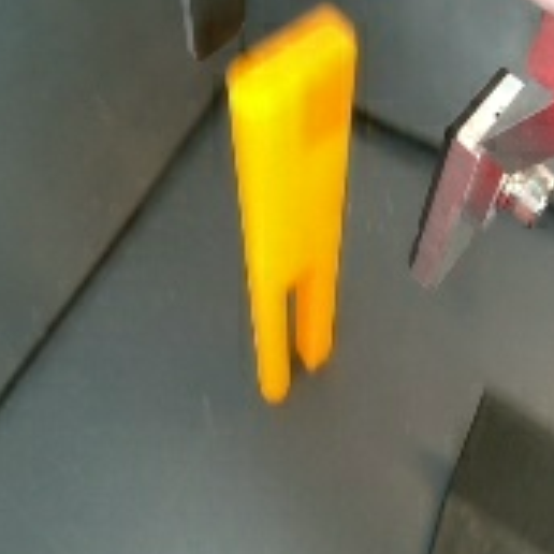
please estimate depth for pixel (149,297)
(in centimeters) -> 28.7 cm.
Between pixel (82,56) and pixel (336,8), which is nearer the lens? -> Pixel (82,56).
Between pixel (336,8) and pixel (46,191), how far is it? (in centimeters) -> 20.1 cm.
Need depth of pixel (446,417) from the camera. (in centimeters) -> 25.4 cm.
